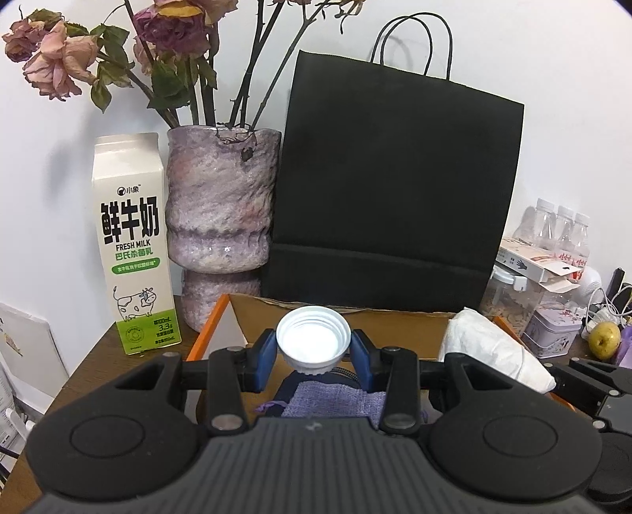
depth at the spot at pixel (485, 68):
30.4 cm.
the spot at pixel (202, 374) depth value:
9.4 cm.
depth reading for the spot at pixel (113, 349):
27.3 cm.
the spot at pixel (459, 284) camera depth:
30.1 cm.
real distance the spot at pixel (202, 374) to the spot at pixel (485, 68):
47.9 cm.
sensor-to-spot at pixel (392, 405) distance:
6.7 cm.
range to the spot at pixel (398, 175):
26.7 cm.
